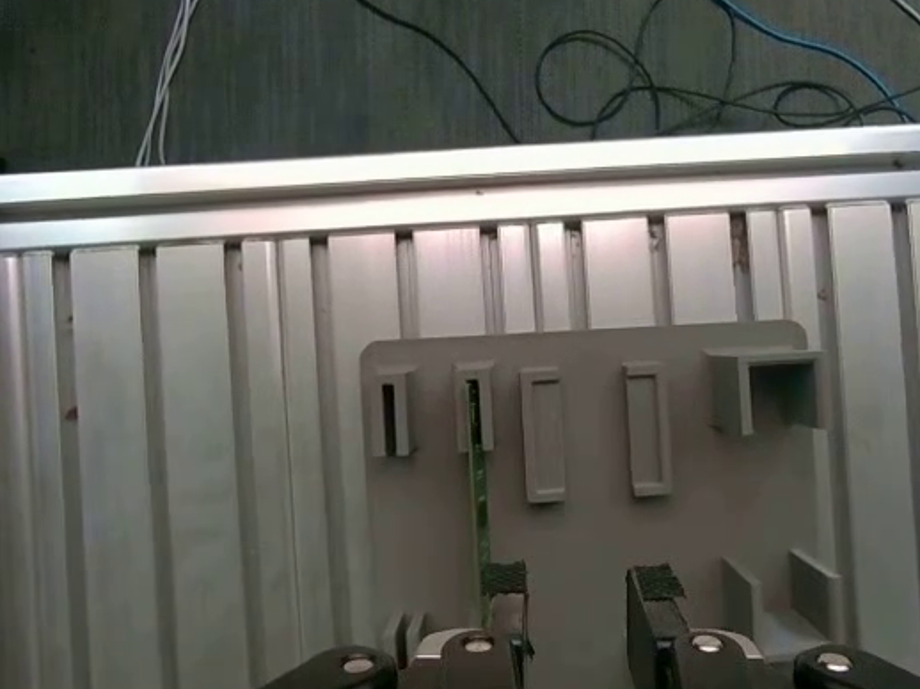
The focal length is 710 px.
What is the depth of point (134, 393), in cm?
32.4
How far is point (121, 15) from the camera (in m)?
1.162
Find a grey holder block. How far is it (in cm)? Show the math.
Location: (762, 389)
Edge pixels: (713, 392), (817, 392)
Span in the image = 817 - 713 = 104 px
Real span ≈ 4.4 cm
Depth = focal length × real span / span in the image = 710 × 4.4 / 104 = 30.0 cm
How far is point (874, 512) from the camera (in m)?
0.334
